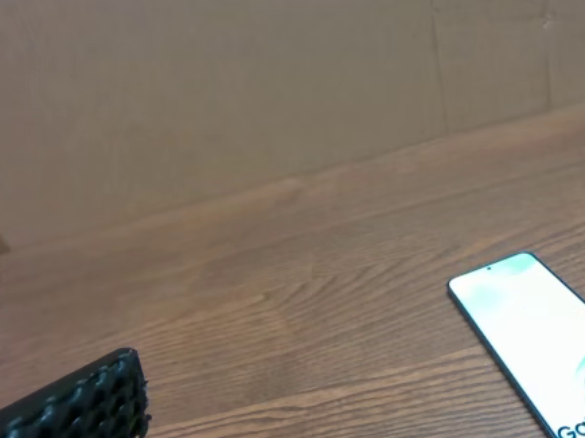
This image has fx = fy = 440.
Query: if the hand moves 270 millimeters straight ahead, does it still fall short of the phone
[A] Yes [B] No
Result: [B] No
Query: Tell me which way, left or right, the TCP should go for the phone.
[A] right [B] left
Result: [A] right
